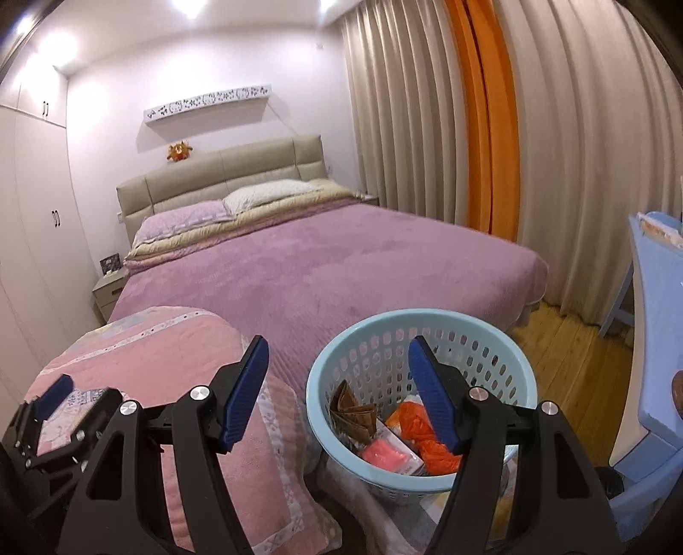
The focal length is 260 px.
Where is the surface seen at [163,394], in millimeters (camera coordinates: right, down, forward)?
(-220, 144, 247)

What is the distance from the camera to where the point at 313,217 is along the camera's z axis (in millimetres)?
1706

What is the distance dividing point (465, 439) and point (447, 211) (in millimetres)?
2002

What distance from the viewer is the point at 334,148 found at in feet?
8.146

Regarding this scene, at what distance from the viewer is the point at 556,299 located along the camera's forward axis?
1.248m

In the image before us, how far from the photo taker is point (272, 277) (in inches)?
37.36

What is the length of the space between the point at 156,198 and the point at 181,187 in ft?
0.774

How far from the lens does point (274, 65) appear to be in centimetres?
186.3

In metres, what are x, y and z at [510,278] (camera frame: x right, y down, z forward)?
(0.593, 0.002, 0.786)

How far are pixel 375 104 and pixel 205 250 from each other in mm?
1936

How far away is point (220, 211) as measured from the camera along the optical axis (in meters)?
1.544

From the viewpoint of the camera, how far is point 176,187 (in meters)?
1.729

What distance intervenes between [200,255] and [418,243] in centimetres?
114.3

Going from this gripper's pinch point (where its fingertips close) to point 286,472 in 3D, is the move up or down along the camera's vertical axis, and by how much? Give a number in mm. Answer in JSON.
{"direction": "down", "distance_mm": 150}

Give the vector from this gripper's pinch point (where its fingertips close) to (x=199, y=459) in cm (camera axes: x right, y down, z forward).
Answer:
(-3.9, 1.2, -7.9)

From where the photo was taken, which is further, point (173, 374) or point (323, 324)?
point (323, 324)

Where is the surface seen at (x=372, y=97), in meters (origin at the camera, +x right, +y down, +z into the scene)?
(0.288, -1.690, 2.027)

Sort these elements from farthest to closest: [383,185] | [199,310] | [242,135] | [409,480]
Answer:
[383,185] > [242,135] > [199,310] > [409,480]

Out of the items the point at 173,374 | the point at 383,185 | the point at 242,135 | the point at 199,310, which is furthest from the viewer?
the point at 383,185

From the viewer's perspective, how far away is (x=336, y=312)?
70.5cm

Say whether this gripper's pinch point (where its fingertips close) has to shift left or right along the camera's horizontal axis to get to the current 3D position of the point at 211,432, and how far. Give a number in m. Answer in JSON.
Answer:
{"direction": "left", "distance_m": 0.041}

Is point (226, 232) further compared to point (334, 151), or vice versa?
point (334, 151)

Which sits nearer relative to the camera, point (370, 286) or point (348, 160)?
point (370, 286)

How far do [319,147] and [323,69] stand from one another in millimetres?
950

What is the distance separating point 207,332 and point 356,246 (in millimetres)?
849

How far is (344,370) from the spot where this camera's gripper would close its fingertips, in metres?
0.228

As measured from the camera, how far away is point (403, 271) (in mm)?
872
